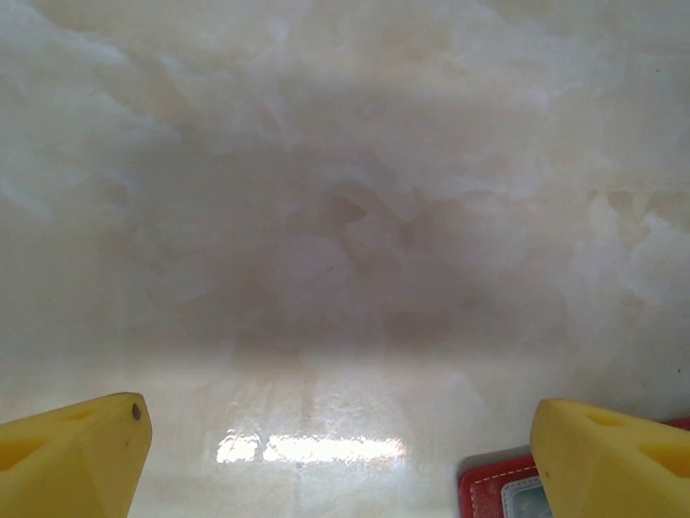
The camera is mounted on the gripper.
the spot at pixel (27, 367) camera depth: 0.12 metres
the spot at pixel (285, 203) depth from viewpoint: 0.13 metres
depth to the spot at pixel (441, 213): 0.14 metres
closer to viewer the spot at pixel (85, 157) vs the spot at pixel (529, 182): the spot at pixel (85, 157)
